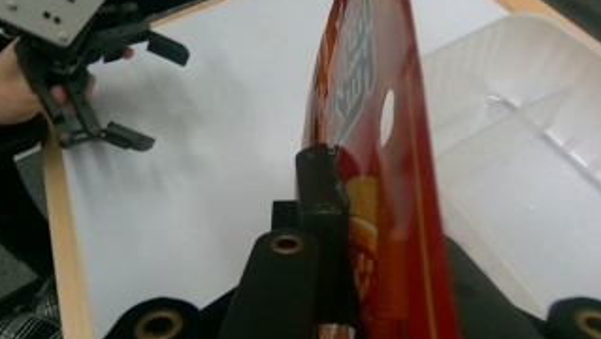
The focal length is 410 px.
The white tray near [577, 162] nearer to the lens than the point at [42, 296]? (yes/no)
yes

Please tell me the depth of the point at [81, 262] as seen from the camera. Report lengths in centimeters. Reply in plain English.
Seen from the camera, the point at [81, 262] lies at a depth of 36.1 cm.

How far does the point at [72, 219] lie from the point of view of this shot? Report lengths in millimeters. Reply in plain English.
Looking through the camera, the point at [72, 219] is about 386 mm away.

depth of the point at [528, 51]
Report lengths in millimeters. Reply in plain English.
From where the picture was taken, the point at [528, 51] is about 342 mm away.

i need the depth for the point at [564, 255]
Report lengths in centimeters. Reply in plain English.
The point at [564, 255] is at a depth of 31.3 cm.

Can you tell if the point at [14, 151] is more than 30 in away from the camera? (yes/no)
no

